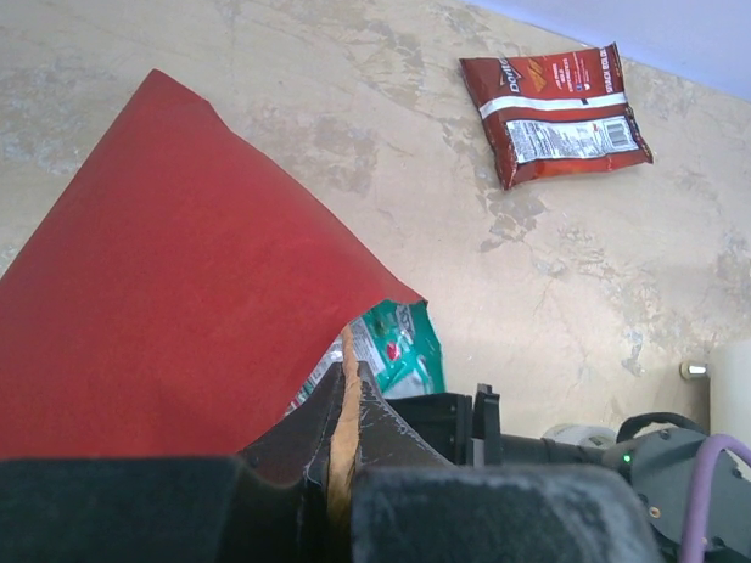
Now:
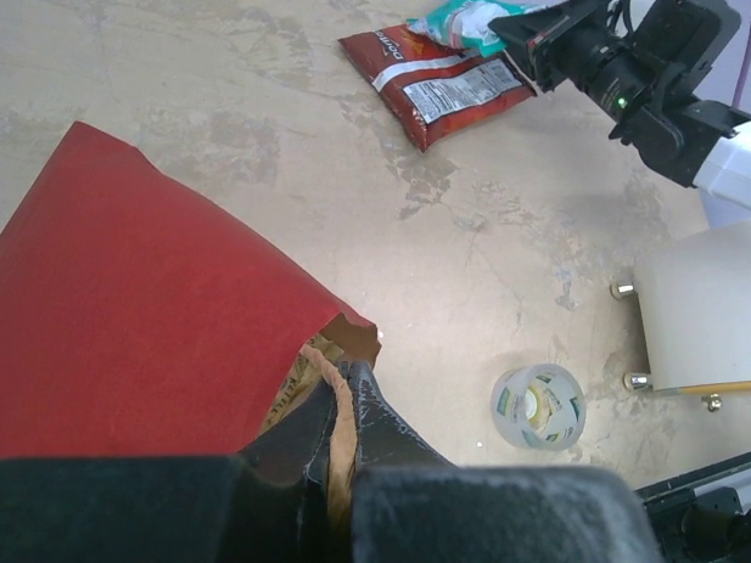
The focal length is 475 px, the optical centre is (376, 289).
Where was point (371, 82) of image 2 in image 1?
[479, 108]
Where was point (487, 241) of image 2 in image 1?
[563, 288]
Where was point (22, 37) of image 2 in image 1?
[165, 22]
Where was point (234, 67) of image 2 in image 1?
[348, 75]
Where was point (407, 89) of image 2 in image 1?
[510, 124]
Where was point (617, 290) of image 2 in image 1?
[687, 369]
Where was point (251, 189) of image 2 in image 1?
[342, 196]
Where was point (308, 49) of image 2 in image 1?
[421, 67]
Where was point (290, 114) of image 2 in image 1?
[392, 130]
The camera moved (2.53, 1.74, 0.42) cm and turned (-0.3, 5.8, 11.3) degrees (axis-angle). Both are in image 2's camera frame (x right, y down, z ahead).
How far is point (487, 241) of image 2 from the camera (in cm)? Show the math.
Same point in image 1: (563, 288)
Lens distortion: small
Without the rotation = (563, 288) rotated by (0.3, -5.8, -11.3) degrees = (506, 255)
Parallax in x = 506 − 487 = 19 px
Pixels from centre = 506 − 376 = 130 px
Depth = (focal length × move right − pixels from centre × move ahead) ÷ parallax = (475 × 2.53 − 130 × 0.42) ÷ 19 = (1201.75 − 54.6) ÷ 19 = 1147.15 ÷ 19 = 60.4 cm
